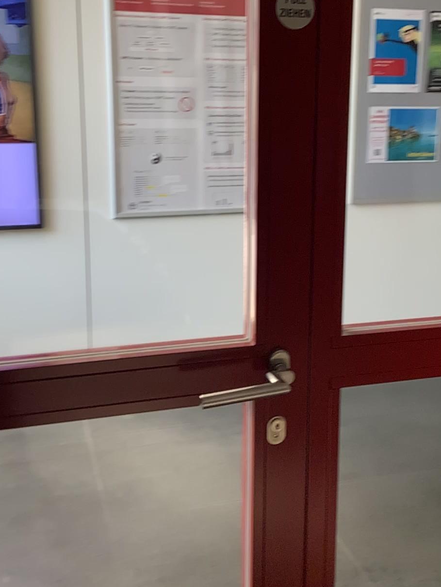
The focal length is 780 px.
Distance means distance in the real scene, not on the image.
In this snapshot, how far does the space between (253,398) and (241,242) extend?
0.84 ft

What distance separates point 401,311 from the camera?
4383 millimetres

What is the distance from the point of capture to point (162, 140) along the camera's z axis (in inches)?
149

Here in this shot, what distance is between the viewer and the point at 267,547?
1.33 m

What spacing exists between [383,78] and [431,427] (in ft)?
5.92

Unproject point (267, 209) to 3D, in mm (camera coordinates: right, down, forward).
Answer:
(72, -128, 1180)

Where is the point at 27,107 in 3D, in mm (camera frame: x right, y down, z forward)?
(-888, -854, 3582)

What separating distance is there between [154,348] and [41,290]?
2.71m

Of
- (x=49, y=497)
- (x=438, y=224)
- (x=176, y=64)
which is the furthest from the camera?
(x=438, y=224)

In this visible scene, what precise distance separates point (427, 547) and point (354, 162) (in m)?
2.16

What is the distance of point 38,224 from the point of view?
12.3ft

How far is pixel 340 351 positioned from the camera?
4.19 ft

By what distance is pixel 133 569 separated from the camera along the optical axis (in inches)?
99.3

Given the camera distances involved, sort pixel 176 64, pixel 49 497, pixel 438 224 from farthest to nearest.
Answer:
pixel 438 224
pixel 176 64
pixel 49 497

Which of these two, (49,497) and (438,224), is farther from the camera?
(438,224)

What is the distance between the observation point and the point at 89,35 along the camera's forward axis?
3.56m

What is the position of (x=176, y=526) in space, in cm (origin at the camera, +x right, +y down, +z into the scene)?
(-15, 80, 276)

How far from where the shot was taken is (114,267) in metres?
3.89

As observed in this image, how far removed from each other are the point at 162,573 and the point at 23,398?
1.54 m

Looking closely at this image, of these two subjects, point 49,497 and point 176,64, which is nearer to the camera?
point 49,497

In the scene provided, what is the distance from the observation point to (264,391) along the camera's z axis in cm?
123

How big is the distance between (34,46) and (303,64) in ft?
8.83
